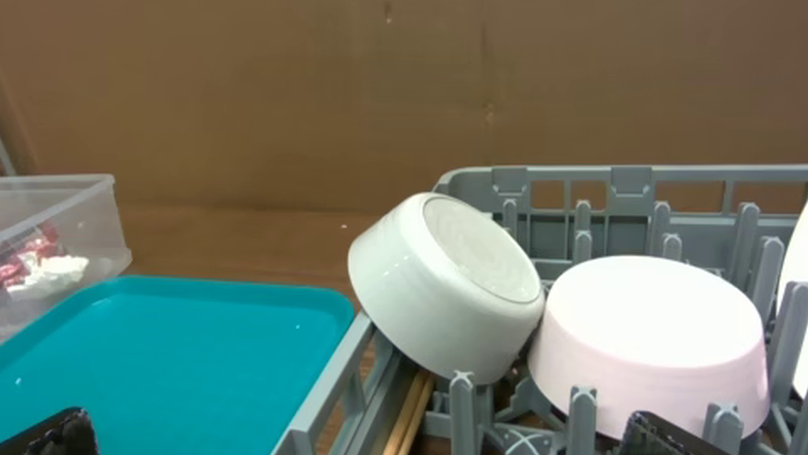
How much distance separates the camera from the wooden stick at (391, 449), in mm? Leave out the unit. 290
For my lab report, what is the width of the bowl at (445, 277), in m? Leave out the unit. 0.100
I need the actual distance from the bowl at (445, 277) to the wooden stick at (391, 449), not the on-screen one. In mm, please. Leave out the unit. 99
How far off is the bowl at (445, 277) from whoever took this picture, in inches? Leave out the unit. 10.5
